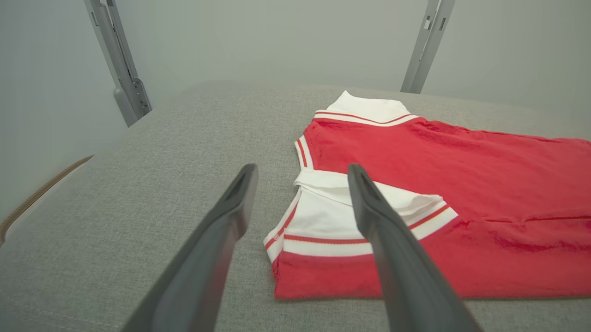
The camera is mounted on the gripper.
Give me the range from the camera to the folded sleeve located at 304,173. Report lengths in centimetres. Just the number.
23.4
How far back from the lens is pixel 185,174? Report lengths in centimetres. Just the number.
24.8
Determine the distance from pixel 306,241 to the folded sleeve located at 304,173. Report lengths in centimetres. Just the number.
7.5
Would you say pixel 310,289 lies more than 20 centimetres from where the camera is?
no
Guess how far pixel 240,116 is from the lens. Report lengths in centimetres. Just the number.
35.0
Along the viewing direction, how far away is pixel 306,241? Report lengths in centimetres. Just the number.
18.0
